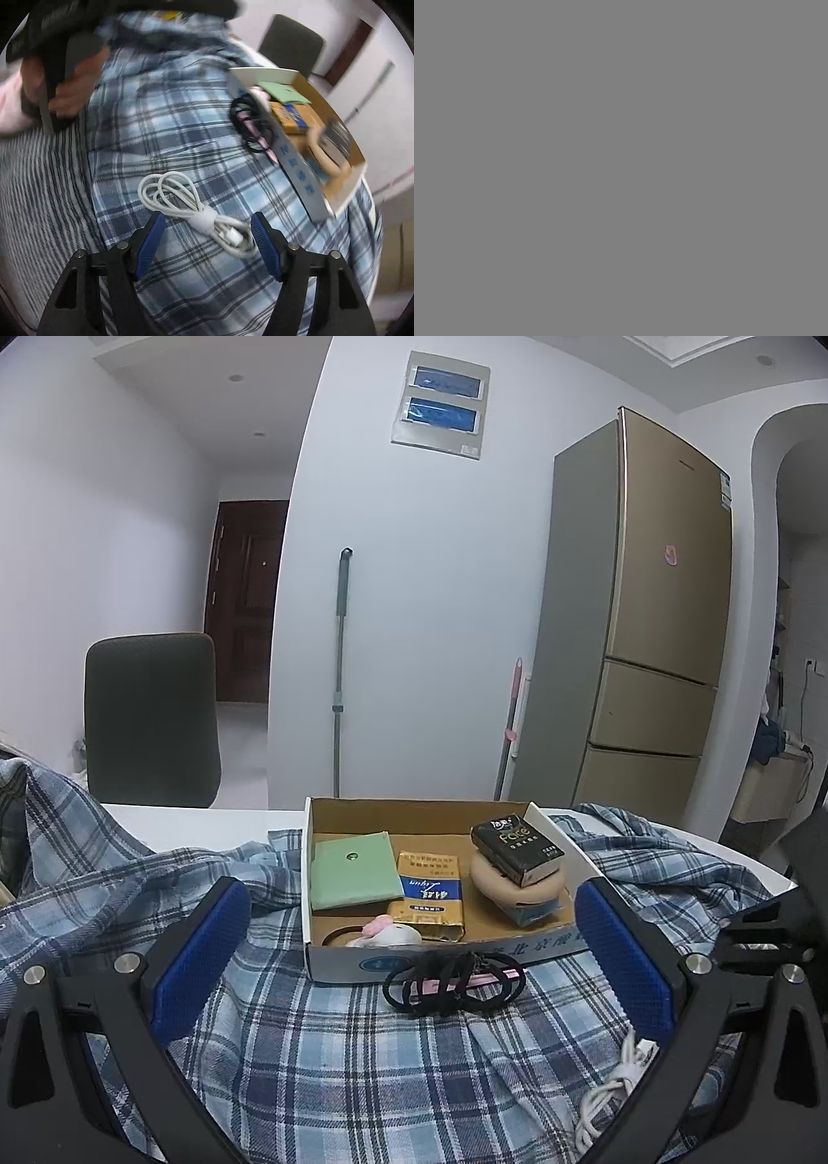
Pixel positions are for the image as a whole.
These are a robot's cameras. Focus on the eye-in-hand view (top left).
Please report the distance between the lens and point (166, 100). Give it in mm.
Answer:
Somewhere near 202 mm.
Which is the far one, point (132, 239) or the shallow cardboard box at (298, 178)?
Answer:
It would be the shallow cardboard box at (298, 178).
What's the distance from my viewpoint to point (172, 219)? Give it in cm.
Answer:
I'd say 14 cm.
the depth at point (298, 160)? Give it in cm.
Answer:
16 cm from the camera.
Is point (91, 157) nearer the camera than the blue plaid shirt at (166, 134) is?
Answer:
yes
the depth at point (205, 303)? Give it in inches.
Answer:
Estimated at 4 in.
